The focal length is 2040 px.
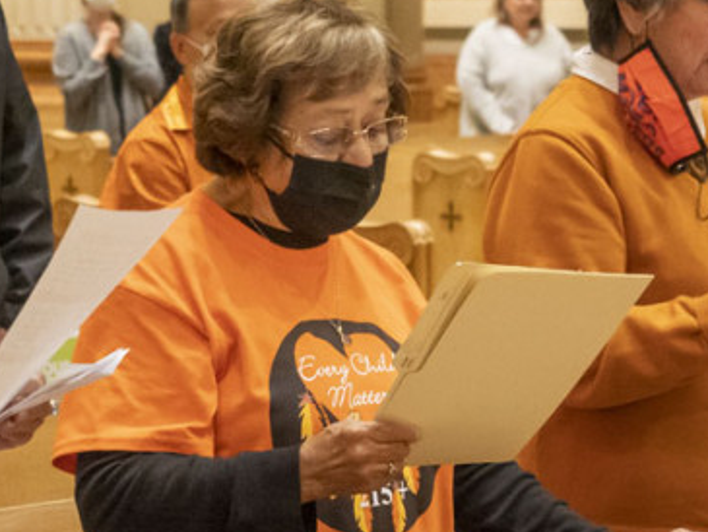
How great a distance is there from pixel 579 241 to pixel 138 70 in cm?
500

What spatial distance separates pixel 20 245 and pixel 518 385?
5.99ft

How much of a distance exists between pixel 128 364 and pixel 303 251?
10.3 inches

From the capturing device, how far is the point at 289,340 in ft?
7.28

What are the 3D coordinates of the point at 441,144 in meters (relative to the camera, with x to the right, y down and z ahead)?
(0.36, -0.49, 8.32)

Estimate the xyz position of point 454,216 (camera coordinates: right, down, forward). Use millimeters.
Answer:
(312, -154, 6332)

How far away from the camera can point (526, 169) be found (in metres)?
2.69

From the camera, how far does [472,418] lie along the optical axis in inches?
81.5

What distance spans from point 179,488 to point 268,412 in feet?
0.56

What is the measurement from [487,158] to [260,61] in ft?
13.7

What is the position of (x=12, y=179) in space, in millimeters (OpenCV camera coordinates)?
(-627, -159, 3738)

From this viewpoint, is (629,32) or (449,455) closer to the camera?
(449,455)

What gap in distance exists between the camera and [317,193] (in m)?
2.24

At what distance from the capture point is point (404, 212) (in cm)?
733

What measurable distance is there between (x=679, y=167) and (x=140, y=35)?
16.5 feet

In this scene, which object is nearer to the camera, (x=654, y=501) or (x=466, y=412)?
(x=466, y=412)

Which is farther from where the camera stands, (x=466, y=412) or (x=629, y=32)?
(x=629, y=32)

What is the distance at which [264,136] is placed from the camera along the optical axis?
89.3 inches

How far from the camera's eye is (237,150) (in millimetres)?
2279

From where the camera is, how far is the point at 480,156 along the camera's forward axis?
643cm

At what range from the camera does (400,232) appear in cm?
495
